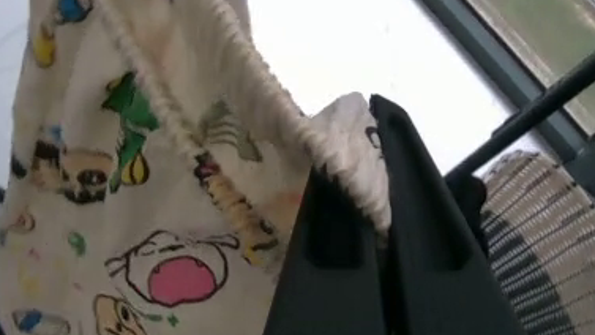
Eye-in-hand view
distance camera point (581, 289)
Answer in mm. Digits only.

775

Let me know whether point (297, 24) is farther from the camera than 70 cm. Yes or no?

yes

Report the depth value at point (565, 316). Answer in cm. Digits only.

80.1

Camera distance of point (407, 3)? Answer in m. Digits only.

1.462

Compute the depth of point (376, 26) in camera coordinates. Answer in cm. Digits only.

138.6

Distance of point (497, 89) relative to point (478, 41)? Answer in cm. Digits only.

14.6

